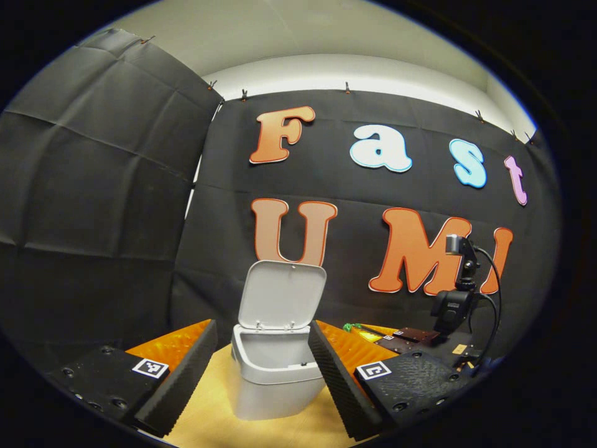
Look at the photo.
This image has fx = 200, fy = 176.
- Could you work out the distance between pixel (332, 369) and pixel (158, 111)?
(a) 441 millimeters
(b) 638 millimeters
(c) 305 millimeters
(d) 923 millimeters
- (d)
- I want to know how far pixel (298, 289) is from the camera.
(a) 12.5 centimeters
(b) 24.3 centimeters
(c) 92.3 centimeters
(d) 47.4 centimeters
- (d)
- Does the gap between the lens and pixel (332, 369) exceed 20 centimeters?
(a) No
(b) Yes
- (a)
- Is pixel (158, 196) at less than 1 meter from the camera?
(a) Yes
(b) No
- (a)
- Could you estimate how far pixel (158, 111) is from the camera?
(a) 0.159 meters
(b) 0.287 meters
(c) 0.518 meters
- (c)
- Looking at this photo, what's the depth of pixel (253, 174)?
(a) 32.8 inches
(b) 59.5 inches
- (a)
